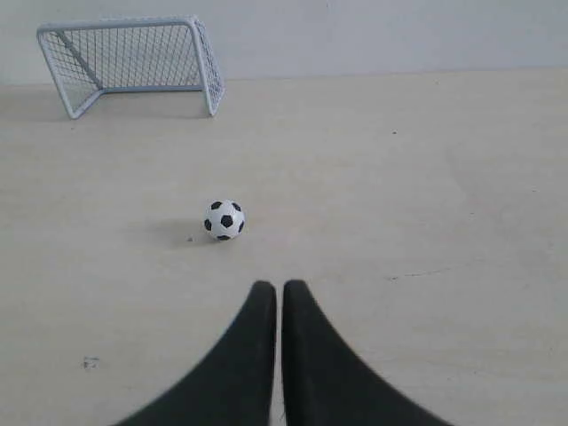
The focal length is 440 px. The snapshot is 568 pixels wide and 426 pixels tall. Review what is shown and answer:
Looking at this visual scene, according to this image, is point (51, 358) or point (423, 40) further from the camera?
point (423, 40)

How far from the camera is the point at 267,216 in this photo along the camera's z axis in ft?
1.374

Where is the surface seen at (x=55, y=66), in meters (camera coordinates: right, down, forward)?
(-0.303, -0.172, 0.589)

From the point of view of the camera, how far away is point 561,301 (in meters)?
0.315

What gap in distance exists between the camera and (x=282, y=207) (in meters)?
0.428

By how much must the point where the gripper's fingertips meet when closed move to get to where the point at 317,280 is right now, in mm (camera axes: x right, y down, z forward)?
(28, 36, 228)

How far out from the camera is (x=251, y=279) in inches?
13.99

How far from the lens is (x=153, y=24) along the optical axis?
1.754ft

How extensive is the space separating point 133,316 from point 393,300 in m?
0.197

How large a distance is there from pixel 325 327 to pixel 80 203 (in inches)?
17.05

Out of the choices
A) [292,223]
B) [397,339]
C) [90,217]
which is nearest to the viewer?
[397,339]

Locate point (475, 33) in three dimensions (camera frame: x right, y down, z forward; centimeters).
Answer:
(26.7, -22.4, 61.1)

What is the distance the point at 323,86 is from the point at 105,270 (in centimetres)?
41.9

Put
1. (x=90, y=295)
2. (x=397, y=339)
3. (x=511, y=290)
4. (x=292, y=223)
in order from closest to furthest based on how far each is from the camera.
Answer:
(x=397, y=339) < (x=511, y=290) < (x=90, y=295) < (x=292, y=223)

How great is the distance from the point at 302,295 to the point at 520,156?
0.440 metres

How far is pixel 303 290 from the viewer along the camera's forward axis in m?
0.107

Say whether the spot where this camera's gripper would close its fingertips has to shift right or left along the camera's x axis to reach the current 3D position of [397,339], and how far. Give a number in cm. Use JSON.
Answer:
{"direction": "right", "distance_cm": 7.9}

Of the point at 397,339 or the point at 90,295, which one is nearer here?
the point at 397,339

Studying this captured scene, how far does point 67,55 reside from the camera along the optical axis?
2.013ft

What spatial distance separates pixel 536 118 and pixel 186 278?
1.467 feet

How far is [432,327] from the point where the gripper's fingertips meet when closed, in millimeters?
221

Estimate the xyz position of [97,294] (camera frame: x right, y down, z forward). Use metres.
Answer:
(-0.150, 0.080, 0.357)

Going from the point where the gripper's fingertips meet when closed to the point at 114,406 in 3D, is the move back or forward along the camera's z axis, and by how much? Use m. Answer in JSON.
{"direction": "forward", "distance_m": 0.159}

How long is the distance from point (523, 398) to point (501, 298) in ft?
0.249

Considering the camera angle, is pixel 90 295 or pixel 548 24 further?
pixel 548 24

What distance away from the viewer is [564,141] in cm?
48.3

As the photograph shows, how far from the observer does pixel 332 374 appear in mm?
74
